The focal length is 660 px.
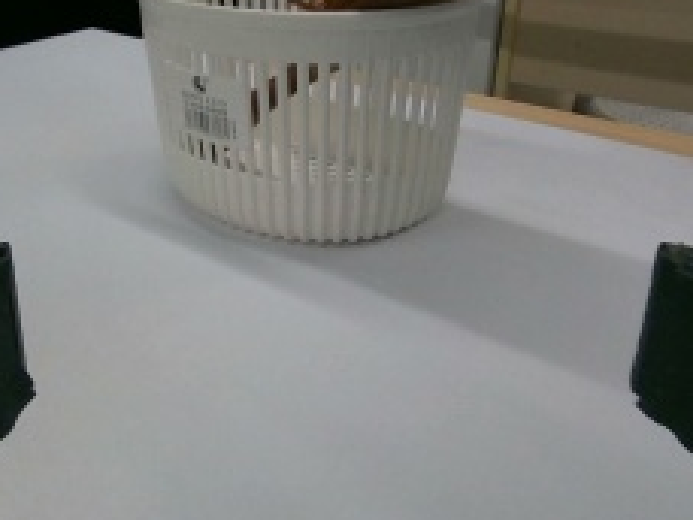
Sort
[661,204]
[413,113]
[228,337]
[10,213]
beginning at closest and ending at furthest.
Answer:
[228,337] < [413,113] < [10,213] < [661,204]

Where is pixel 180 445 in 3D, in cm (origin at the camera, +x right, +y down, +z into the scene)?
(-4.9, 5.4, 18.9)

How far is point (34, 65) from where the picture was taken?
0.536 metres

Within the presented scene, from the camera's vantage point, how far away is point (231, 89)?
0.254 metres

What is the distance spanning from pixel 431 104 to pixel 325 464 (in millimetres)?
152

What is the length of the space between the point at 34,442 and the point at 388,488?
103mm

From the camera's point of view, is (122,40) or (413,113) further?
(122,40)

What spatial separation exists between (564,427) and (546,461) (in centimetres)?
1.5

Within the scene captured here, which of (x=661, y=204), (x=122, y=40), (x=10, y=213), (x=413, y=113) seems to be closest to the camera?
(x=413, y=113)

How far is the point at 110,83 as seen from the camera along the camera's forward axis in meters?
0.493

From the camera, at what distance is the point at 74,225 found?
0.978 ft

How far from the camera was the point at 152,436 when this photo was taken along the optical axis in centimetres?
19.2

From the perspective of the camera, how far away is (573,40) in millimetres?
1395

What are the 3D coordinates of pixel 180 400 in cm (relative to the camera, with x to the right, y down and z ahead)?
(-5.3, 4.4, 20.5)

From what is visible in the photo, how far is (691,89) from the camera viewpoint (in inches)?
52.16

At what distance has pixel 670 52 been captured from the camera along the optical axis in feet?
4.309

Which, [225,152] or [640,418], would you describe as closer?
[640,418]

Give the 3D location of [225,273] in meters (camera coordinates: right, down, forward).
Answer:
(-0.050, 0.006, 0.268)

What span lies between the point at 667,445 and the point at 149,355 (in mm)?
160

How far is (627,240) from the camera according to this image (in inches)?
11.89

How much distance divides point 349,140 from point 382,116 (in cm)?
1.6

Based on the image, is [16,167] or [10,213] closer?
[10,213]

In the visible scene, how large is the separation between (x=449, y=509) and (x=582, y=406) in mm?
60
